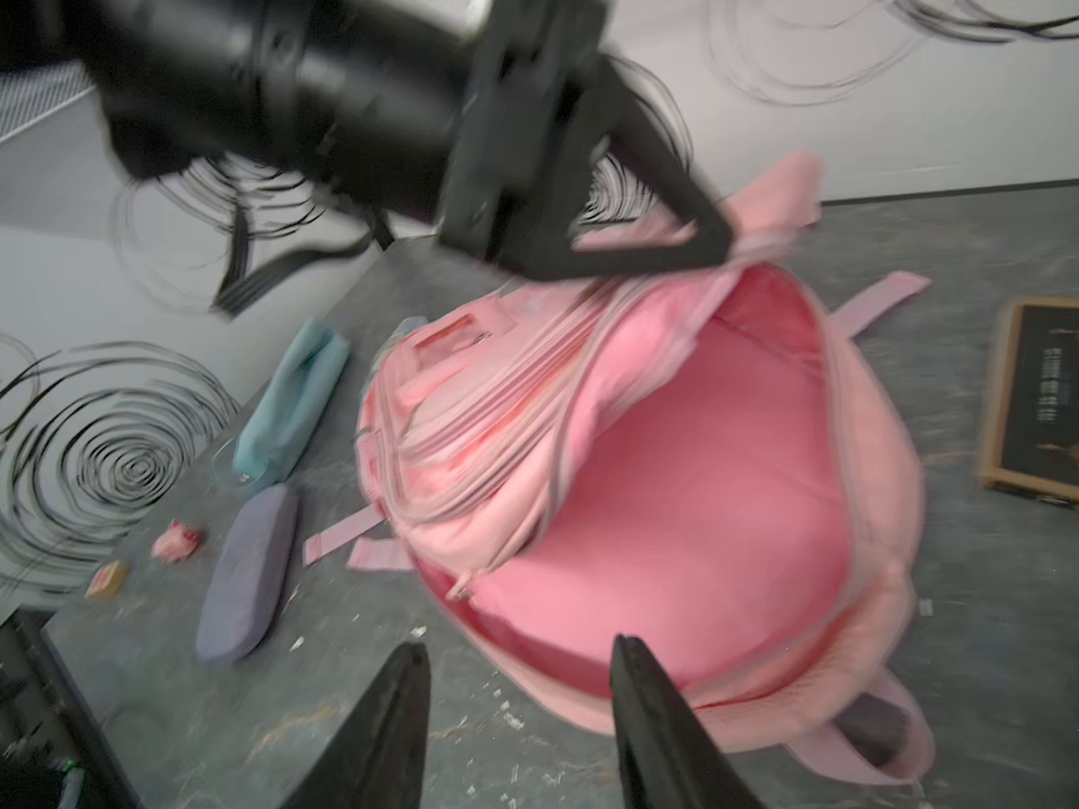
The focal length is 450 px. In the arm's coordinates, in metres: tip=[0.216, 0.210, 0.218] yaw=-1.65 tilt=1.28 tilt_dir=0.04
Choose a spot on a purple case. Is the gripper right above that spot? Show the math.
Purple case: at (250, 574)
Spot straight below the gripper: (670, 794)
Gap right in the picture ≈ -0.321 m
Gap up in the picture ≈ 0.153 m
Picture right, in the arm's axes = (cos(yaw), sin(yaw)) = (cos(-1.65), sin(-1.65)) = (-0.079, -0.997)
Picture up, in the arm's axes = (-sin(yaw), cos(yaw)) = (0.997, -0.079)
Move = gap right × picture right + gap up × picture up = -0.321 × (-0.079, -0.997) + 0.153 × (0.997, -0.079) = (0.178, 0.308) m
New position = tip + move = (0.216, 0.210) + (0.178, 0.308) = (0.394, 0.518) m
Length of the move = √(0.178² + 0.308²) = 0.356 m
Lined up (within 0.02 m)? 0.356 ≥ 0.02, so no
